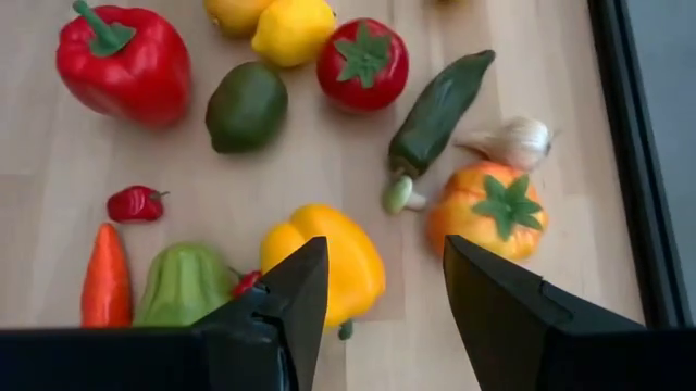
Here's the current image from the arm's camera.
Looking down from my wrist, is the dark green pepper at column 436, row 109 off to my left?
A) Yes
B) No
B) No
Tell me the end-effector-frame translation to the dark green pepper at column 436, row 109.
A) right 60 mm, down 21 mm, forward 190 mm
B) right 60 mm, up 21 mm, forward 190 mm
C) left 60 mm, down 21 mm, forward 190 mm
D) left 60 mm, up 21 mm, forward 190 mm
B) right 60 mm, up 21 mm, forward 190 mm
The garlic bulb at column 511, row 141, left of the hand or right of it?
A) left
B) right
B) right
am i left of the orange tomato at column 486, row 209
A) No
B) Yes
B) Yes
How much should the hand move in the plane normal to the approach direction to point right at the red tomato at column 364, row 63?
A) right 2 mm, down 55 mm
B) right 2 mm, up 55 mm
B) right 2 mm, up 55 mm
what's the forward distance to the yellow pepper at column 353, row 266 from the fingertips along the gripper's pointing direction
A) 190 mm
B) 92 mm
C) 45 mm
B) 92 mm
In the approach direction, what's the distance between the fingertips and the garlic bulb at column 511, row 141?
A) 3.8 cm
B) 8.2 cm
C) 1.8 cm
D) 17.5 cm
D) 17.5 cm
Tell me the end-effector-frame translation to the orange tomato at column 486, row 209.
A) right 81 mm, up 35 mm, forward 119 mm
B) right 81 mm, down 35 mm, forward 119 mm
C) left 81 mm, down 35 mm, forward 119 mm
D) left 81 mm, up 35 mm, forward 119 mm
B) right 81 mm, down 35 mm, forward 119 mm
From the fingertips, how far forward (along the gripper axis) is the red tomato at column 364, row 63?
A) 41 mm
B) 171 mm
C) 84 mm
B) 171 mm
